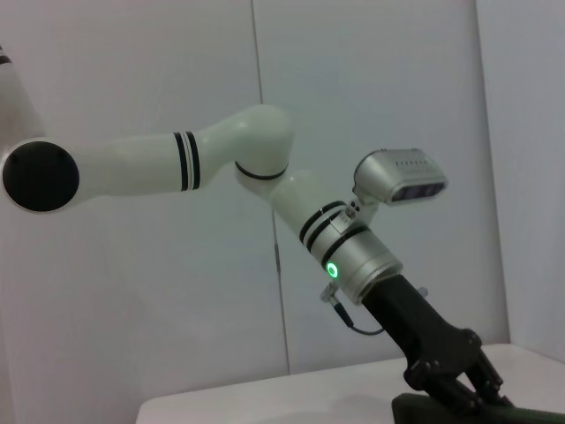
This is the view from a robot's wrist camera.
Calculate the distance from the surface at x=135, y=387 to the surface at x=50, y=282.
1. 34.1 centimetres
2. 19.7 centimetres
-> 2
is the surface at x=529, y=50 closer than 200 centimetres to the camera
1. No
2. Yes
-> 2
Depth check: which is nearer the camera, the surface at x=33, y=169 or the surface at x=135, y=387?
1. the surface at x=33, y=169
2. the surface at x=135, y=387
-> 1
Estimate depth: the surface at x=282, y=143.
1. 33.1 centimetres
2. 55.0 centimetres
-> 2
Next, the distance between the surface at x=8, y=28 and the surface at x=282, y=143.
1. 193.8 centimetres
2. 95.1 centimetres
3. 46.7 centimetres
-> 3
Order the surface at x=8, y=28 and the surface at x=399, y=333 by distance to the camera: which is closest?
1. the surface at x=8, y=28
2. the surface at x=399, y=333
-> 2
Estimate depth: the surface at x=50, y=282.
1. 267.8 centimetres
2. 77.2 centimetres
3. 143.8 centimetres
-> 2
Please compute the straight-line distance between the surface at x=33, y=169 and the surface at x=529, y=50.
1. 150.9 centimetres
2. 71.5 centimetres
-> 2
